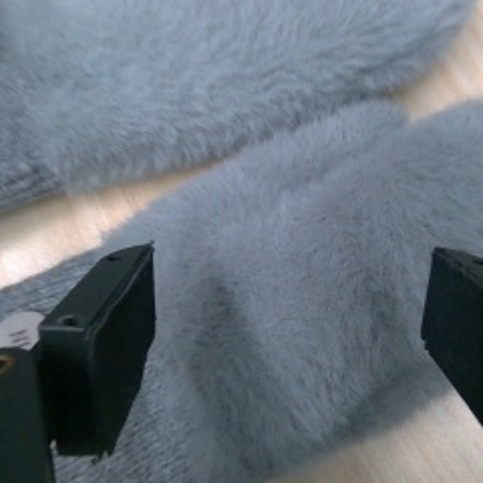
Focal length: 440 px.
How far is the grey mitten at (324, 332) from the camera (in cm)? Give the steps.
Actual size ≈ 9.3 cm
Opposite edges: (237, 158), (373, 430)
Size in the image = √((373 − 237)² + (430 − 158)²) = 304 px
Depth = focal length × actual size / size in the image = 440 × 9.3 / 304 = 13.5 cm
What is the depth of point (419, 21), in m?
0.149
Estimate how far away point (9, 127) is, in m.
0.144
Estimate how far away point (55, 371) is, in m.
0.065
